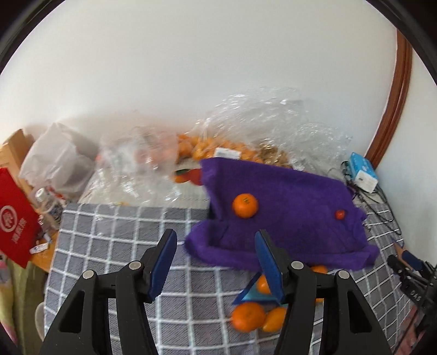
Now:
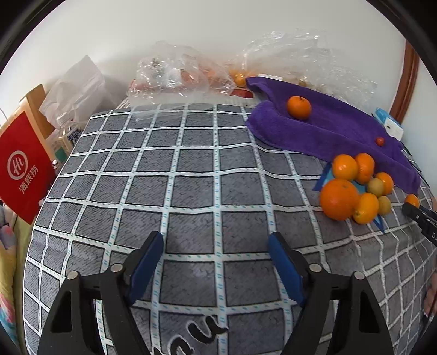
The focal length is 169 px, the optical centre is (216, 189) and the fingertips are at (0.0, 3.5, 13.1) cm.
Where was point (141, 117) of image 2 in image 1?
[103, 223]
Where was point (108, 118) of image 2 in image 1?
[78, 216]
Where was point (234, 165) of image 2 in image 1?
[170, 288]
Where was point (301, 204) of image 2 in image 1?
[217, 317]
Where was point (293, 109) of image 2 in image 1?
[238, 211]
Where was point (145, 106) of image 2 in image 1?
[106, 208]
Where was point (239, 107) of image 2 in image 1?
[185, 211]
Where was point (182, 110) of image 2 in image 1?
[135, 218]
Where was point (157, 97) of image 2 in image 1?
[115, 195]
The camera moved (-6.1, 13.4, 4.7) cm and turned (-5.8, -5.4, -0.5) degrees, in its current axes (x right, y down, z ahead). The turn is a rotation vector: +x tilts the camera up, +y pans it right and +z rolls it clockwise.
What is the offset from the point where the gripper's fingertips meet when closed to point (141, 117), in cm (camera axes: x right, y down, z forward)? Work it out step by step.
Same point in image 1: (103, 223)
Lens distortion: too large to triangulate
Estimated depth ≈ 20.7 cm
Right of the camera ≈ -10.7 cm
Down from the camera ≈ -10.2 cm
Offset = (right, down, depth) - fingertips = (-10.7, -10.2, 20.7) - (0.0, 3.5, 13.1) = (-10.7, -13.7, 7.6) cm
Between the fingers? no
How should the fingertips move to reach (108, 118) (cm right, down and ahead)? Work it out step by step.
Same point in image 1: (78, 216)
Lens distortion: too large to triangulate
Estimated depth ≈ 20.5 cm
Right of the camera ≈ -16.6 cm
Down from the camera ≈ -11.0 cm
Offset = (right, down, depth) - fingertips = (-16.6, -11.0, 20.5) - (0.0, 3.5, 13.1) = (-16.6, -14.5, 7.4) cm
Between the fingers? no
